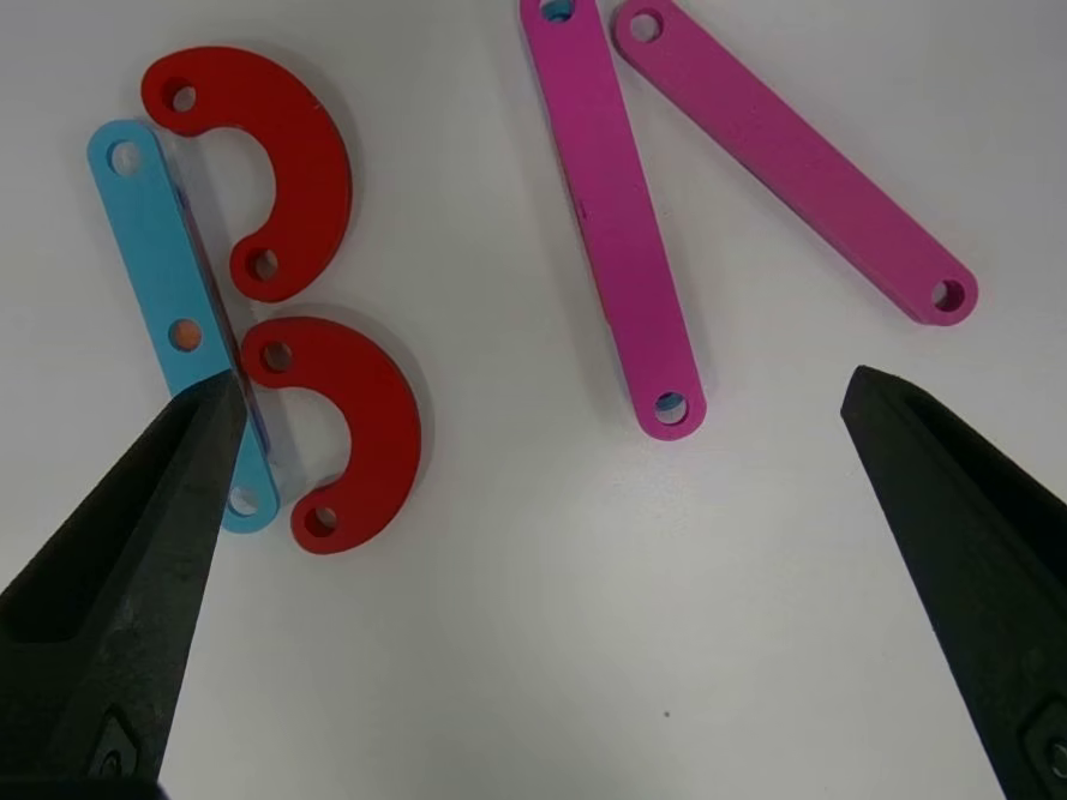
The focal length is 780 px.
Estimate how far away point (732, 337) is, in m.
0.225
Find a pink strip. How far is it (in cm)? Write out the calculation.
Pixel: (682, 61)
Endpoints: (770, 187), (818, 135)
Size in pixels = √((818 - 770)² + (187 - 135)²) = 71 px
Real size ≈ 1.9 cm
Depth = focal length · real size / size in pixels = 780 · 1.9 / 71 = 20.9 cm
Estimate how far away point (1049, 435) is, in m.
0.226
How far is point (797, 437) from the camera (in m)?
0.229
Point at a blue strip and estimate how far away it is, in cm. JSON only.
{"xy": [143, 205], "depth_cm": 21.2}
